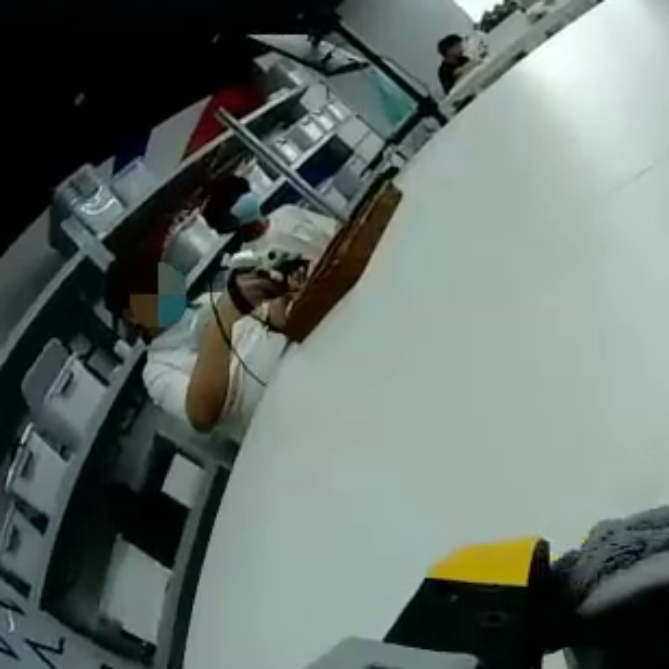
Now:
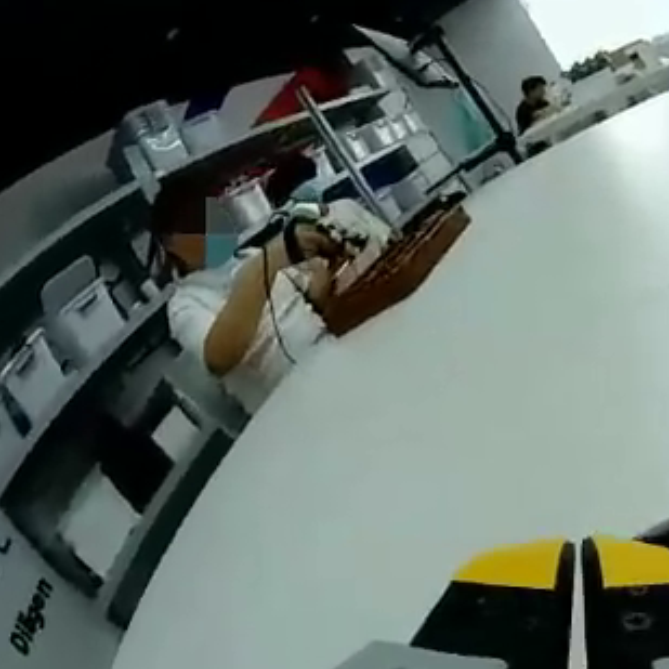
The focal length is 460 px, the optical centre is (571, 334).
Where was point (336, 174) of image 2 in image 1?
[273, 182]
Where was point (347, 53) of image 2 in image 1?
[257, 61]
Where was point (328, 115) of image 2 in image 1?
[252, 128]
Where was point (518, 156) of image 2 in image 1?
[443, 118]
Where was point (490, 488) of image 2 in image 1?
[441, 469]
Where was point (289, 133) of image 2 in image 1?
[217, 156]
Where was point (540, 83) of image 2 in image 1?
[456, 40]
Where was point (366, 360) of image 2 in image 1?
[328, 360]
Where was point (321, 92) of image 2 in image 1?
[240, 107]
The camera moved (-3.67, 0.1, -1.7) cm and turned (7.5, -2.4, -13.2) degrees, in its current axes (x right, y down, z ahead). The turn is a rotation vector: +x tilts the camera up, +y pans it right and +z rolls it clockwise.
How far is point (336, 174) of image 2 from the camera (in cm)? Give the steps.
Same point in image 1: (273, 182)
Lens distortion: too large to triangulate
Estimated depth ≈ 310.4 cm
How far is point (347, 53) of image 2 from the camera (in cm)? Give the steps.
Same point in image 1: (257, 61)
Lens distortion: too large to triangulate
Estimated depth ≈ 388.9 cm
